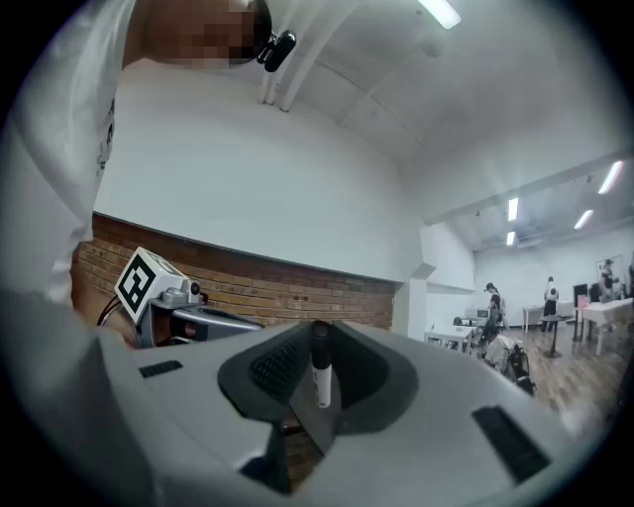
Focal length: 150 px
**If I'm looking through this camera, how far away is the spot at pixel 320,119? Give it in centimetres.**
approximately 133.6 cm

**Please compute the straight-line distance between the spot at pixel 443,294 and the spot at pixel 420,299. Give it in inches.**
approximately 61.5 in

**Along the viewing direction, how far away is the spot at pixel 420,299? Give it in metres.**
approximately 1.468 m

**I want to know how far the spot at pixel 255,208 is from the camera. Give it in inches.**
approximately 33.7 in

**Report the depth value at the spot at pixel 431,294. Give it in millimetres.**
approximately 2088 mm

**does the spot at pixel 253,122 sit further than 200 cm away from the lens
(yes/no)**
no

